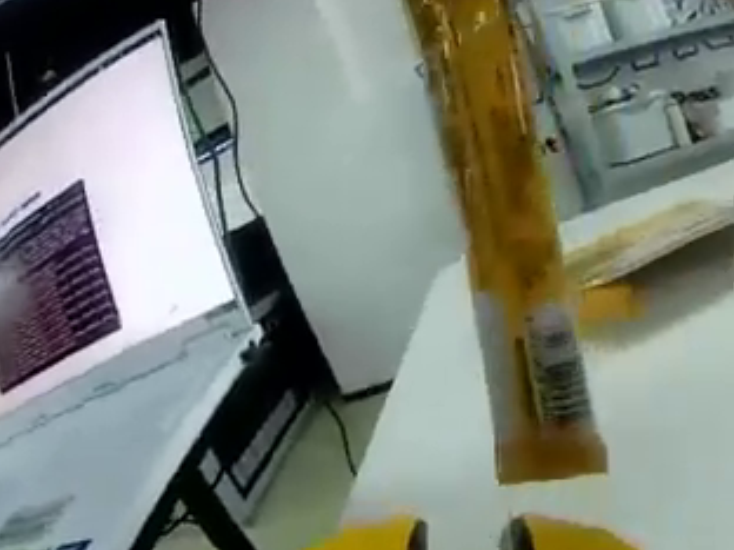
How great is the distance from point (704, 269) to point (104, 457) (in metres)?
0.51

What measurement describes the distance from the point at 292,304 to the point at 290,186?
725 mm

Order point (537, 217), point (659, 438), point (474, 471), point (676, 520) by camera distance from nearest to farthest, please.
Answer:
point (537, 217)
point (676, 520)
point (659, 438)
point (474, 471)

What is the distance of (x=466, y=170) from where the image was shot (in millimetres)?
97

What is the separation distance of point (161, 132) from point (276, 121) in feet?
7.92

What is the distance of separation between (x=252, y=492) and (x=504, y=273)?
222.7 cm

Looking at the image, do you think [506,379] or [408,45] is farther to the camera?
[408,45]

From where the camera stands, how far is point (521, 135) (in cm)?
9.4

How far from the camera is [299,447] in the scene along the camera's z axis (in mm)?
2558

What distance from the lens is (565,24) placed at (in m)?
1.87

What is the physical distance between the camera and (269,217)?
269.8cm

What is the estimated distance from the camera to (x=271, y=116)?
8.500 feet

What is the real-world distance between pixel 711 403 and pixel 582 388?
20.5cm

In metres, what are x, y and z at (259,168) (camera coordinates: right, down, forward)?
(-0.606, -0.580, 2.655)

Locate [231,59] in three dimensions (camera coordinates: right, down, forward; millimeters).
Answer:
(-820, -1196, 2564)

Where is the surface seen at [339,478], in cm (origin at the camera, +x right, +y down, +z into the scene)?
(-15.1, 89.1, 207.4)

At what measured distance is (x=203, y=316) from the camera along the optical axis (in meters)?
0.32

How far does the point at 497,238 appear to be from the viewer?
98 mm

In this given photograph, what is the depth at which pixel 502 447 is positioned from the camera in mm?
107

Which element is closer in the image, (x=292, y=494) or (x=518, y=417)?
(x=518, y=417)

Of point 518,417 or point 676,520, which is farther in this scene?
point 676,520

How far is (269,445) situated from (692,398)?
230.2 centimetres

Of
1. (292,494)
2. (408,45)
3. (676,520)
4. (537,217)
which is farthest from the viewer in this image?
(408,45)
